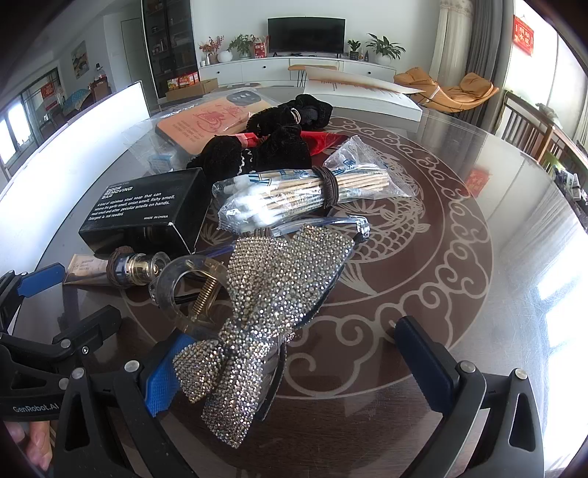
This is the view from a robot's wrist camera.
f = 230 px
Q: Can you estimate how far the point at (463, 317) is from the point at (348, 133)? I need it in mm. No need to be exact. Reply in plain English.
A: The actual distance between the point at (348, 133) and the point at (463, 317) is close to 237 mm.
Q: I want to know how far the point at (463, 317) is from the camera. I need it in mm. No need to be exact. Reply in plain English.
A: The point at (463, 317) lies at roughly 113 mm from the camera.
Q: Of the point at (320, 96) and the point at (348, 133), which sits deeper in the scene? Reply in plain English.
A: Comparing the point at (320, 96) with the point at (348, 133), the object at greater depth is the point at (320, 96).
Q: How far is the point at (391, 195) from where the picture was taken? I need it in mm. No need to be exact. Reply in plain English.
A: From the viewpoint of this photo, the point at (391, 195) is 158 mm away.
Q: Let me know the depth of the point at (305, 403). I need it in mm. No need to be exact. Reply in plain English.
A: In camera coordinates, the point at (305, 403) has a depth of 91 mm.
Q: The point at (197, 303) — depth? I need it in mm. No need to be exact. Reply in plain English.
A: Measured from the camera, the point at (197, 303) is 94 mm away.
Q: How far away from the viewer does the point at (307, 411) sit? I need it in mm. No need to be exact. Reply in plain English.
A: In this image, the depth of the point at (307, 411) is roughly 89 mm.
